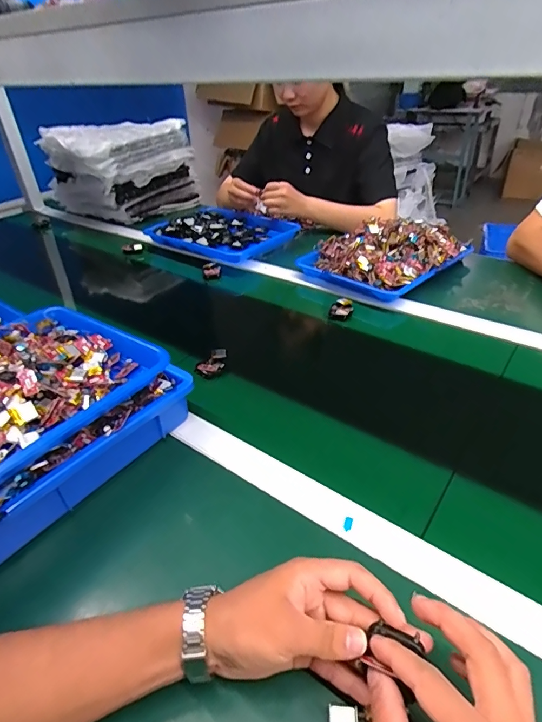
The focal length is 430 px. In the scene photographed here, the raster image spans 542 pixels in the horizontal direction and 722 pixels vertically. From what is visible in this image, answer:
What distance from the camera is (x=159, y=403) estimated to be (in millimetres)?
480

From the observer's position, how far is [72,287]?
4.613 ft

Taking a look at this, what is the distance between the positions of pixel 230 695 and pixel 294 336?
3.751 feet

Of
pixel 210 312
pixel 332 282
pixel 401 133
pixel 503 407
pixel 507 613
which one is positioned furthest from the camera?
pixel 210 312

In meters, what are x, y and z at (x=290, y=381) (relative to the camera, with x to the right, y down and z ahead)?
(0.065, 0.068, 1.451)

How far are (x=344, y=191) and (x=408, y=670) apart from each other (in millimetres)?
1059

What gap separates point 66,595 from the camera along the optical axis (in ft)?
1.36

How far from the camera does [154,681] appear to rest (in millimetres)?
292

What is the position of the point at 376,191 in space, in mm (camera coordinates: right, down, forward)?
(253, -407, 1032)

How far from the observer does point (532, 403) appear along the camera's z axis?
3.332ft

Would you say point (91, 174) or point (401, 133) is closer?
point (91, 174)

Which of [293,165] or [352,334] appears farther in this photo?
[352,334]

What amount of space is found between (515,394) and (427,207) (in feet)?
3.35

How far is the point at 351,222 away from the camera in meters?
1.03

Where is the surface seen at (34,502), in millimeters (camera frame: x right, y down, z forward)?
(-216, 130, 395)

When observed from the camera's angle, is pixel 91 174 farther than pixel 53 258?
No

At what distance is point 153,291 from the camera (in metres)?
1.27

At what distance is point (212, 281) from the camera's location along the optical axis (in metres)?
0.89

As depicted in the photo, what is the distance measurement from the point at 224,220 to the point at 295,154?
26.2 cm

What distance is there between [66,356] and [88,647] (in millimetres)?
307

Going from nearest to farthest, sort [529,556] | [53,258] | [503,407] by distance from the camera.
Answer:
[529,556] < [503,407] < [53,258]

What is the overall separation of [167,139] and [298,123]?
1.158 feet

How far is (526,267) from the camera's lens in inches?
32.45
